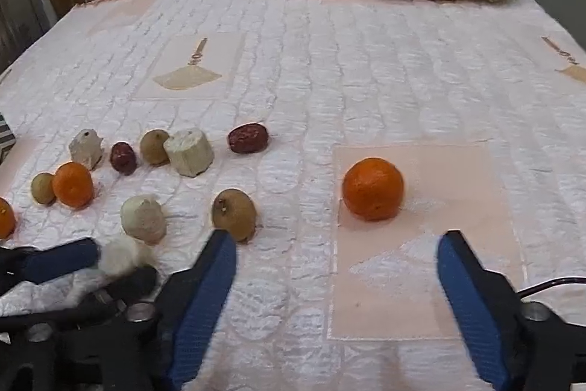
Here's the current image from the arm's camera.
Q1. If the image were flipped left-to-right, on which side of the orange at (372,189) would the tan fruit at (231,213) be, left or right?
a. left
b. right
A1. b

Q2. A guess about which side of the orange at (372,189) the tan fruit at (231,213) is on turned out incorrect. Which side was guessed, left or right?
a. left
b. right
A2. b

